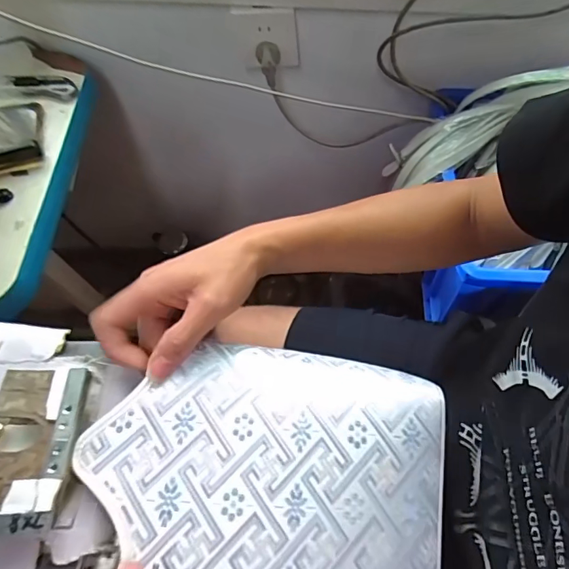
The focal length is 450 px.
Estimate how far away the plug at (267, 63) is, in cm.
66.3
